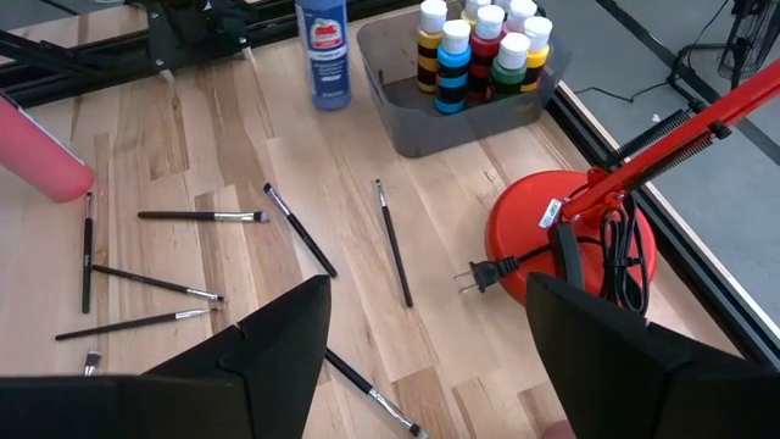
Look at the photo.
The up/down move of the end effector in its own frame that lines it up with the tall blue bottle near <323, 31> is 9.4 cm up.
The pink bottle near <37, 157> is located 44.8 cm from the end effector's fingertips.
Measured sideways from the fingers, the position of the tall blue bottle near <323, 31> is 8.6 cm to the left.
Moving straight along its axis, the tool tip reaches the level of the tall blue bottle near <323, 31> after 34.4 cm.
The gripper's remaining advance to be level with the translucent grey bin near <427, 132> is 30.6 cm.
